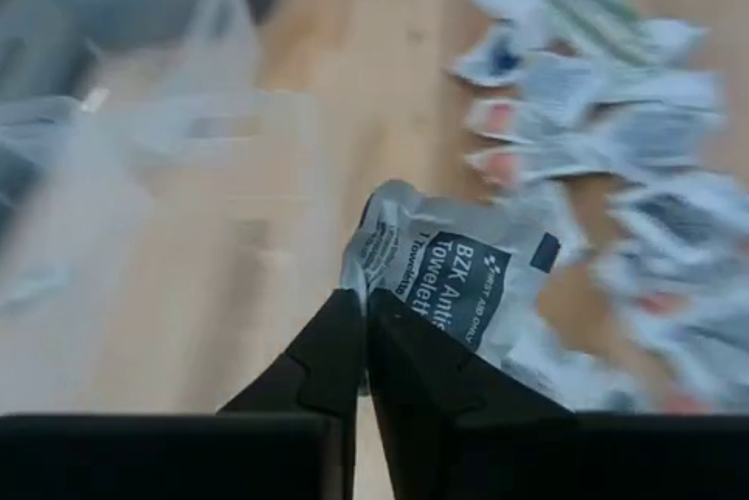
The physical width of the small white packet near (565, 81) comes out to 4.4 centimeters.
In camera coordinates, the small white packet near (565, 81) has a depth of 28.4 centimeters.
